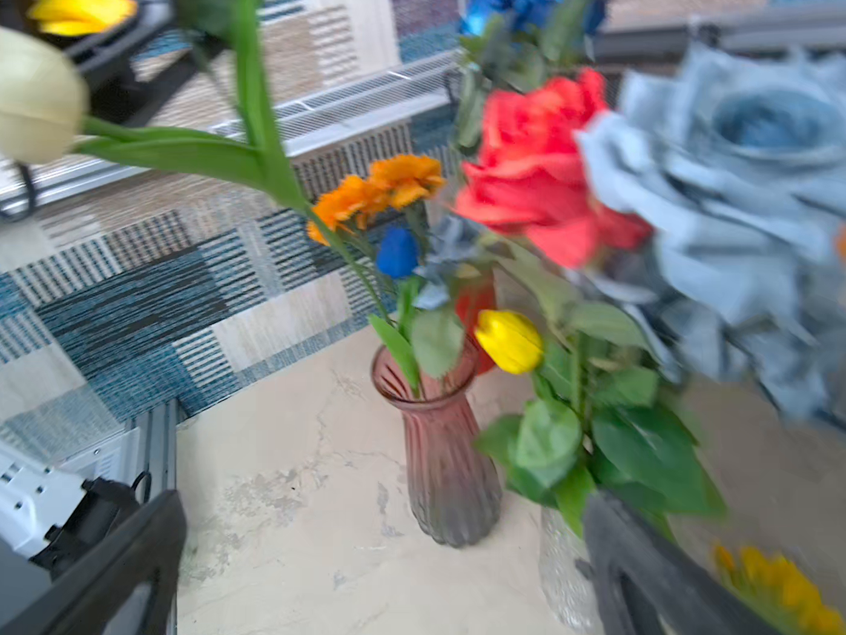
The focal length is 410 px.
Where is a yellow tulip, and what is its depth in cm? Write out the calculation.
Pixel: (506, 333)
Edge pixels: (485, 310), (535, 368)
Apparent span = sqrt((535 - 485)^2 + (368 - 310)^2) = 77 px
Physical span: about 4.9 cm
Depth = focal length * physical span / apparent span = 410 * 4.9 / 77 = 26.1 cm
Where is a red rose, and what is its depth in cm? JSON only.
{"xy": [526, 192], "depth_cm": 16.1}
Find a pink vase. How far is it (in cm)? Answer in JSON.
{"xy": [453, 482], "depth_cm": 40.0}
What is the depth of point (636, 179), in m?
0.131
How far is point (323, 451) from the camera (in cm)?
59.4
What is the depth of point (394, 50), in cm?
69.5
